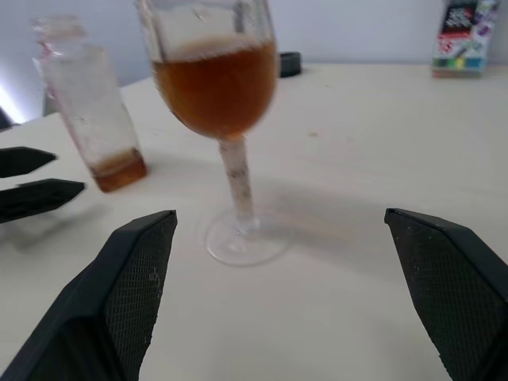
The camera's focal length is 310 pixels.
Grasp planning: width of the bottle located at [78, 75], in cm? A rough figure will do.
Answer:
6
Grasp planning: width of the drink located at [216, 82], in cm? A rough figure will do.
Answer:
6
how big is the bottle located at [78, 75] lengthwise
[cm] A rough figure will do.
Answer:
16
